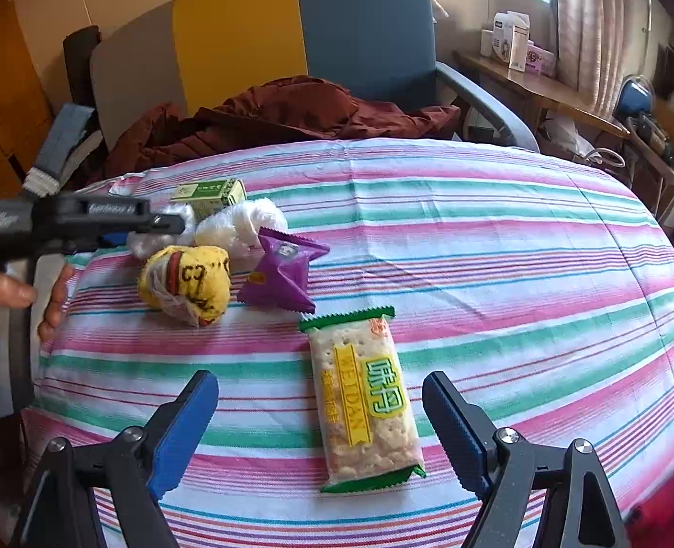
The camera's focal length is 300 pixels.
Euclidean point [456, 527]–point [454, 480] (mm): 31
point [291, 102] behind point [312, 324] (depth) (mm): 229
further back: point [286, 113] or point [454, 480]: point [286, 113]
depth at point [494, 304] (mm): 202
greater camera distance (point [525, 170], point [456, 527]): point [525, 170]
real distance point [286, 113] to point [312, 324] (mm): 374
